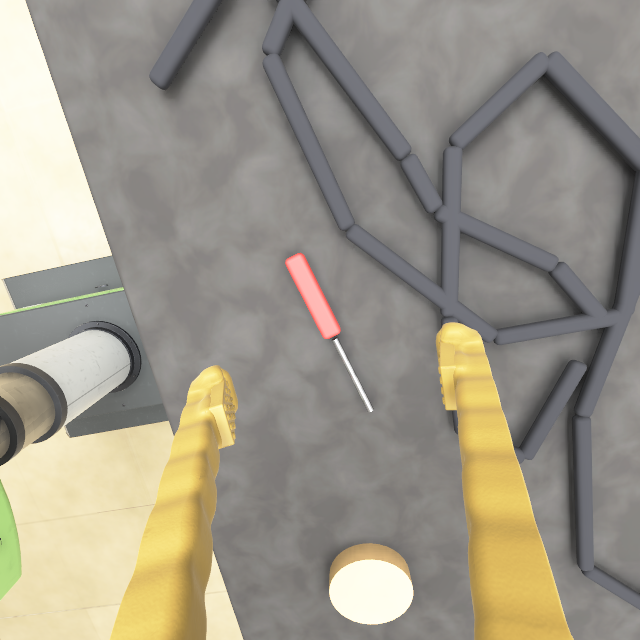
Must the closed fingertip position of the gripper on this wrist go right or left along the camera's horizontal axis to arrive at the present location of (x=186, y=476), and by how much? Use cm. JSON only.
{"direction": "left", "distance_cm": 4.3}

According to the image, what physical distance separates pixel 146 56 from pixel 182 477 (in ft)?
1.202

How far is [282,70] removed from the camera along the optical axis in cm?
29.4

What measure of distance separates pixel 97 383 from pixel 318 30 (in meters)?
0.791

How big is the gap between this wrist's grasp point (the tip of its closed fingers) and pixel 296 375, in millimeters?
217

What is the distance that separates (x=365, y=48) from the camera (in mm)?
305

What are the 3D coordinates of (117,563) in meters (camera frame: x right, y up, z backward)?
(-0.805, -0.968, -1.420)

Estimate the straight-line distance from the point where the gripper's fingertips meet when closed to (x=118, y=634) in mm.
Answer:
123

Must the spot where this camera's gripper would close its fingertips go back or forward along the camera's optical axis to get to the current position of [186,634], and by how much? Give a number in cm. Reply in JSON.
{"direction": "back", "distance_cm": 11.1}

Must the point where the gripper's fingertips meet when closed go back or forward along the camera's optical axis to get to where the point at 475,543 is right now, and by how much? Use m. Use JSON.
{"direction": "back", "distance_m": 0.109}

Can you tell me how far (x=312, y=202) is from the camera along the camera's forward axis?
0.338 m

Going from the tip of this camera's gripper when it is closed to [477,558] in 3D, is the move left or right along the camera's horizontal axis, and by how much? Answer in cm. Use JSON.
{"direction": "right", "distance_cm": 2.0}

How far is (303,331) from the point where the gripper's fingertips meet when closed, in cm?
20.1

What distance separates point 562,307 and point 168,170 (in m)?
0.404

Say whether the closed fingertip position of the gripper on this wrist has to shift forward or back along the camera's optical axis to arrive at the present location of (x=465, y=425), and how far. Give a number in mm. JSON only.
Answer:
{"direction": "back", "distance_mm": 77}

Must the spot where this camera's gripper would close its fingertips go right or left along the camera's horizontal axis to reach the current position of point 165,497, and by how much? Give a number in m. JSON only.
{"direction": "left", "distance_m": 0.047}

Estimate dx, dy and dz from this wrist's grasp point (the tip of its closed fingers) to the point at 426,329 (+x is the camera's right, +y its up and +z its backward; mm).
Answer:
(102, 13, -193)

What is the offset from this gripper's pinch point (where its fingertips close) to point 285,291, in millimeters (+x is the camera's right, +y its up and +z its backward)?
(-41, 52, -189)

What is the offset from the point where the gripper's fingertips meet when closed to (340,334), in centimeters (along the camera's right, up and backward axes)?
(1.5, 0.8, -19.8)

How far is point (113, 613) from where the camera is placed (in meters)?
1.490
